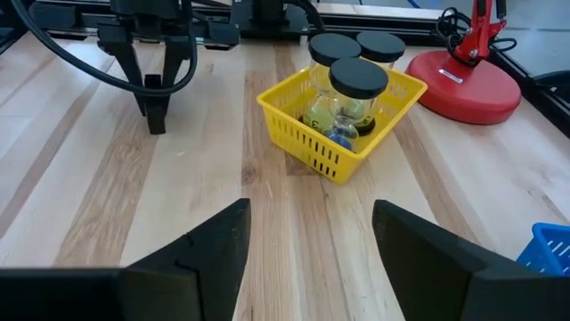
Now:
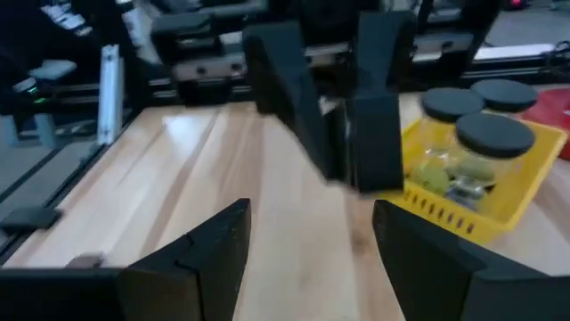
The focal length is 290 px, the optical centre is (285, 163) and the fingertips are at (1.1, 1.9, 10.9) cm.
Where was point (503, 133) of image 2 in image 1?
[365, 76]
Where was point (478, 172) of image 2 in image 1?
[350, 111]
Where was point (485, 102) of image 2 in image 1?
[361, 50]
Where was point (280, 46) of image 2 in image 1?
out of view
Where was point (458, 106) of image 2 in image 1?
[336, 51]
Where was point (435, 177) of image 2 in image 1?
[322, 117]
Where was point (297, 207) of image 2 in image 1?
[196, 142]
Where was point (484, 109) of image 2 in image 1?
[360, 56]
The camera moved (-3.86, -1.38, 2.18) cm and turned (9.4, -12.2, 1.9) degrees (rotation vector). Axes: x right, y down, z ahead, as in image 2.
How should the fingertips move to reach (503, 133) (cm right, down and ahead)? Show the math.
Match in image 1: (365, 76)
Lens distortion: small
Without the rotation = (365, 76) rotated by (-9.4, 12.2, -1.9) degrees = (430, 117)
Disparity in x = 430 - 503 = -73 px
Pixels from centre = 430 - 285 = 145 px
Depth = (focal length * move right - pixels from centre * move ahead) / disparity = (290 * (-3.86) - 145 * 2.18) / (-73) = (-1119.4 - 316.1) / (-73) = -1435.5 / (-73) = 19.7 cm
Right of the camera ~ 15.0 cm
Down from the camera ~ -2.1 cm
Offset = (right, down, depth) - fingertips = (15.0, -2.1, 19.7) - (1.1, 1.9, 10.9) = (13.9, -4.0, 8.8) cm
Would closing now pinch that exact spot? no
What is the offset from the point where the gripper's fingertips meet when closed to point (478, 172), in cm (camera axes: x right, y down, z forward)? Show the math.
Match in image 1: (350, 111)
Lens distortion: small
Without the rotation = (350, 111) rotated by (-9.4, 12.2, -1.9) degrees = (416, 154)
Disparity in x = 416 - 478 = -62 px
Pixels from centre = 416 - 285 = 131 px
Depth = (focal length * move right - pixels from centre * move ahead) / disparity = (290 * (-3.86) - 131 * 2.18) / (-62) = (-1119.4 - 285.58) / (-62) = -1404.98 / (-62) = 22.7 cm
Right of the camera ~ 15.3 cm
Down from the camera ~ 0.7 cm
Offset = (right, down, depth) - fingertips = (15.3, 0.7, 22.7) - (1.1, 1.9, 10.9) = (14.2, -1.2, 11.8) cm
Would closing now pinch that exact spot? no
